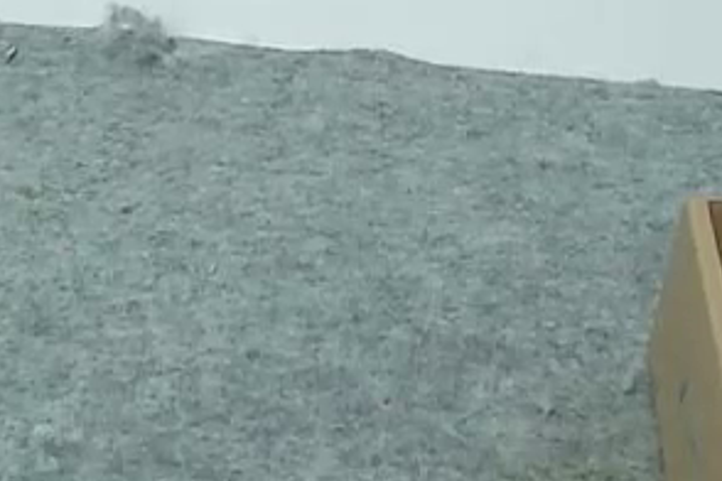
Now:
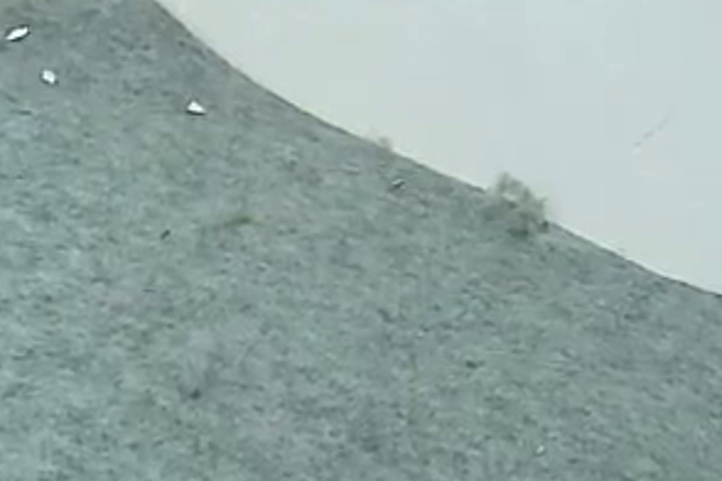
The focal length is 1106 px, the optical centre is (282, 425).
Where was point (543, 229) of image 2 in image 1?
[170, 47]
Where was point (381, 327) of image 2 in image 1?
[26, 206]
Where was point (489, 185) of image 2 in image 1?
[102, 21]
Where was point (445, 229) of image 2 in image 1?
[72, 82]
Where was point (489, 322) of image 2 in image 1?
[137, 161]
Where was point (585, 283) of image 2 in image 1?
[226, 86]
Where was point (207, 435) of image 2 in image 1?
out of view
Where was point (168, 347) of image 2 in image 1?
out of view
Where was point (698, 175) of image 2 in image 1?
out of view
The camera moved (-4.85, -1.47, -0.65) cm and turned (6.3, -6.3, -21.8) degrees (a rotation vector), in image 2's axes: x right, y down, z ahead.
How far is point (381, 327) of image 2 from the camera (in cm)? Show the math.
Match in image 1: (26, 206)
Lens distortion: small
Without the rotation = (26, 206) rotated by (-6.3, 6.3, 21.8) degrees = (225, 276)
Parallax in x = 225 − 381 = -156 px
Pixels from centre = 225 − 282 = -57 px
Depth = (focal length × move right − pixels from centre × move ahead) ÷ parallax = (1106 × (-4.85) − (-57) × (-0.65)) ÷ (-156) = (-5364.1 − 37.05) ÷ (-156) = -5401.15 ÷ (-156) = 34.6 cm
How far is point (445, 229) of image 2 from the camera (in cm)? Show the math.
Match in image 1: (72, 82)
Lens distortion: small
Without the rotation = (72, 82) rotated by (-6.3, 6.3, 21.8) degrees = (311, 183)
Parallax in x = 311 − 445 = -134 px
Pixels from centre = 311 − 282 = 29 px
Depth = (focal length × move right − pixels from centre × move ahead) ÷ parallax = (1106 × (-4.85) − 29 × (-0.65)) ÷ (-134) = (-5364.1 − (-18.85)) ÷ (-134) = -5345.25 ÷ (-134) = 39.9 cm
